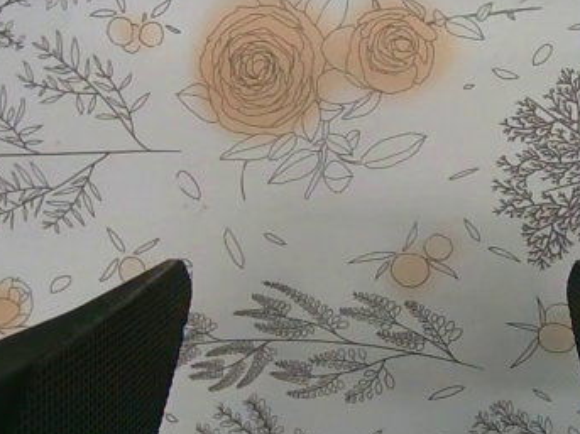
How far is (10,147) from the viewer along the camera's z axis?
23.2cm

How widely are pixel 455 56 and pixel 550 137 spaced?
3.7 cm

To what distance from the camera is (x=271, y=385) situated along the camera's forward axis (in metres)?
0.212

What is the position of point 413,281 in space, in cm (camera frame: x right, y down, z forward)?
(3.7, 1.9, 19.9)

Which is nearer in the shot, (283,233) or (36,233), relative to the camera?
(283,233)

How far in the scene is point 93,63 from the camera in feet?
0.731

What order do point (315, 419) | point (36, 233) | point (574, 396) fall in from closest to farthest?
point (574, 396), point (315, 419), point (36, 233)

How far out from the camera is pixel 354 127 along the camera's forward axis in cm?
20.1

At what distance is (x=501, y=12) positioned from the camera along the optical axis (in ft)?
0.616

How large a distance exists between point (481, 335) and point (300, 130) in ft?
0.271

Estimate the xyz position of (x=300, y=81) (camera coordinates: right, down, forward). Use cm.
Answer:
(0.3, -4.2, 20.5)

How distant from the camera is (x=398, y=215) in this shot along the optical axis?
0.653ft

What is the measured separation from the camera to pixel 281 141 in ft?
0.680

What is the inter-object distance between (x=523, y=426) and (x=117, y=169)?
0.490 ft

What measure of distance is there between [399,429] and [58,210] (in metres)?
0.130

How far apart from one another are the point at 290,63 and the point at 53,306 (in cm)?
11.1

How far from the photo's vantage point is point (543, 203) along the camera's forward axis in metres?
0.187

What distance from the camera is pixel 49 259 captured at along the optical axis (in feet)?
0.755

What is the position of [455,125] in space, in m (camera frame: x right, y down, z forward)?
(0.049, -0.027, 0.193)

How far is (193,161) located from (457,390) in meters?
0.108

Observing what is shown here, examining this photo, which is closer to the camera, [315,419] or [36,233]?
[315,419]

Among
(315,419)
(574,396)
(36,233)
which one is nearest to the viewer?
(574,396)
